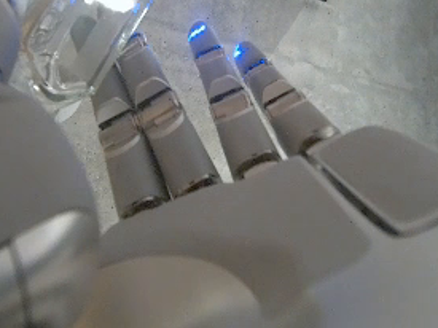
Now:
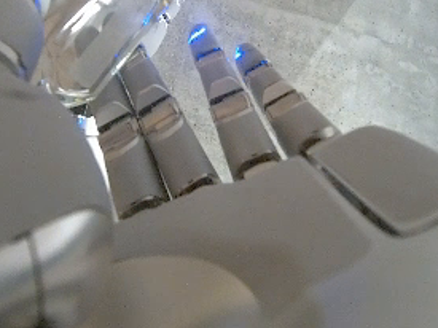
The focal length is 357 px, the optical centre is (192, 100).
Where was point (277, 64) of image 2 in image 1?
hidden
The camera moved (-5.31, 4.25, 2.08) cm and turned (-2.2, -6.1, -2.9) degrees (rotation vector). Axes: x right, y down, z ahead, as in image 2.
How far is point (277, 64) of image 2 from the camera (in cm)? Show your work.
Match in image 1: hidden, so can't triangulate
Depth: about 98.8 cm
